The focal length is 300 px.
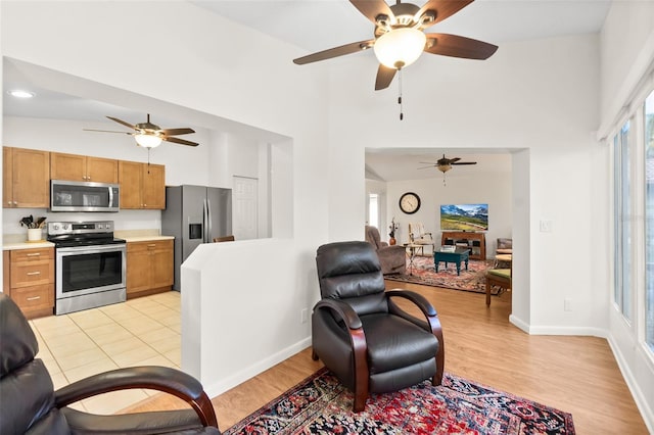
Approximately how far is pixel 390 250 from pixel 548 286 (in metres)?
3.12

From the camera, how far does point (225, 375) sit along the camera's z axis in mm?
2258

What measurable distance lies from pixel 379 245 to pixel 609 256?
363 centimetres

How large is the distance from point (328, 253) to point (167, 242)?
3544mm

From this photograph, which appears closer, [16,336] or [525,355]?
[16,336]

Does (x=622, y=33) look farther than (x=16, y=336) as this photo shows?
Yes

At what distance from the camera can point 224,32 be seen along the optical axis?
2352 mm

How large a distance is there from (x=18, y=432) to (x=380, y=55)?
2.27m

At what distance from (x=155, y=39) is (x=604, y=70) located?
3.90m

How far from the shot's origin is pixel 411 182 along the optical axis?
10.0m

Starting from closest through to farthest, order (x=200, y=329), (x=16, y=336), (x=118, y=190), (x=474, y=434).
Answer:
(x=16, y=336)
(x=474, y=434)
(x=200, y=329)
(x=118, y=190)

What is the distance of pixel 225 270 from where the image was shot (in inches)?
89.2

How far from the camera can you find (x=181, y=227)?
4.97 metres

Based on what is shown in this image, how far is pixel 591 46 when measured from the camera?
308 centimetres

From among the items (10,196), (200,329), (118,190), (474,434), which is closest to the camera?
(474,434)

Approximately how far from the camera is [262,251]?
257 cm

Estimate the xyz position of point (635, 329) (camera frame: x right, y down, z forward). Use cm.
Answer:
(221, 80, 217)

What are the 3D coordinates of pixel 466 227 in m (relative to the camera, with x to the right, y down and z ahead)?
(4.16, 0.29, 8.99)

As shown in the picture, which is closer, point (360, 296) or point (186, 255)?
point (360, 296)

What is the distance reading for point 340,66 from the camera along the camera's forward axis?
333cm

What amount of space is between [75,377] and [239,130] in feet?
7.96

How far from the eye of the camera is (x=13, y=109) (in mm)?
3701

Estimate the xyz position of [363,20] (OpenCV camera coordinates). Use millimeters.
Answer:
(317, -1721, 2637)
